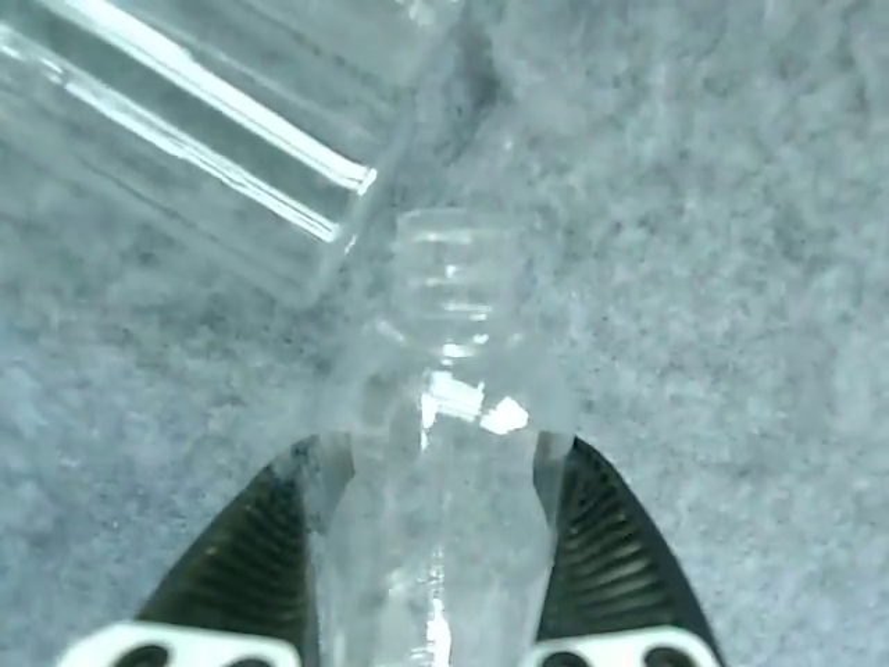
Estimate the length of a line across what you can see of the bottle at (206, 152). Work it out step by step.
Actual size ~ 7.8 cm
Opposite edges: (18, 152), (402, 152)
Size in pixels = 402 - 18 = 384 px
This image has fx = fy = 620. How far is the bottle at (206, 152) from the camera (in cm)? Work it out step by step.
Distance from the camera = focal length * actual size / size in pixels = 620 * 7.8 / 384 = 12.6 cm
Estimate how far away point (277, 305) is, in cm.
13.9
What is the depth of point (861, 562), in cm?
16.3
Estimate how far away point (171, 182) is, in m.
0.131
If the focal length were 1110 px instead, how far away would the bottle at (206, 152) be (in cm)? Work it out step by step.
Distance from the camera = focal length * actual size / size in pixels = 1110 * 7.8 / 384 = 22.5 cm
